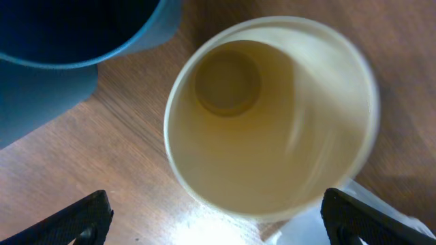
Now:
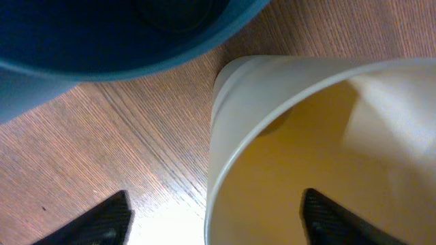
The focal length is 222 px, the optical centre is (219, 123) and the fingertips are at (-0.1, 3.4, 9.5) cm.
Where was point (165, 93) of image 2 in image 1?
[155, 95]
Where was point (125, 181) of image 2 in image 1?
[136, 178]
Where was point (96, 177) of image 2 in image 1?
[111, 179]
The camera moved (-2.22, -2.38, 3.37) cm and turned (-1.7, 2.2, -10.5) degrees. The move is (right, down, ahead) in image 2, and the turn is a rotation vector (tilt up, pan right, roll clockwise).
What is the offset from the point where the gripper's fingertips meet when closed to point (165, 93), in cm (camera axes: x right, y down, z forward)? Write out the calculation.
In image 1: (155, 95)
Lens distortion: small
With the camera's turn undone = (155, 95) rotated by (1.7, -2.2, 10.5) degrees = (152, 76)
Parallax in y = 76 - 93 = -17 px
Pixels from centre = 76 - 123 = -47 px
Depth = (focal length × move down - pixels from centre × move ahead) / parallax = (222 × (-2.38) - (-47) × 3.37) / (-17) = (-528.36 - (-158.39)) / (-17) = -369.97 / (-17) = 21.8 cm
Right of the camera = (x - centre x) × depth / focal length = (165 - 219) × 21.8 / 222 = -5.3 cm
Down from the camera = (y - centre y) × depth / focal length = (93 - 123) × 21.8 / 222 = -2.9 cm
From the fingertips = (right, down, depth) - fingertips = (-5.3, -2.9, 21.8) - (-0.1, 3.4, 9.5) = (-5.2, -6.3, 12.3) cm
Between the fingers? no
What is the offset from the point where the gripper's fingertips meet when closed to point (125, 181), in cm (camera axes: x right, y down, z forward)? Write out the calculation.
In image 1: (136, 178)
Lens distortion: small
With the camera's turn undone = (136, 178) rotated by (1.7, -2.2, 10.5) degrees = (119, 155)
Parallax in y = 155 - 181 = -26 px
Pixels from centre = 155 - 123 = 32 px
Depth = (focal length × move down - pixels from centre × move ahead) / parallax = (222 × (-2.38) - 32 × 3.37) / (-26) = (-528.36 - 107.84) / (-26) = -636.2 / (-26) = 24.5 cm
Right of the camera ≈ -10.5 cm
Down from the camera ≈ 6.5 cm
From the fingertips = (right, down, depth) - fingertips = (-10.5, 6.5, 24.5) - (-0.1, 3.4, 9.5) = (-10.4, 3.1, 15.0) cm
Between the fingers? no
